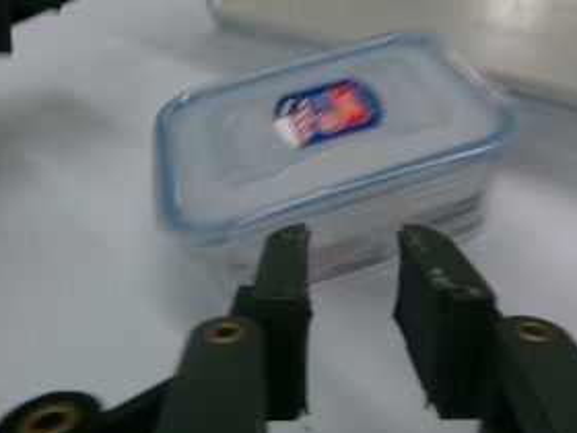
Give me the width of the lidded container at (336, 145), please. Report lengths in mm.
121 millimeters.
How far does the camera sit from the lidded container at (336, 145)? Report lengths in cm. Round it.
15 centimeters.
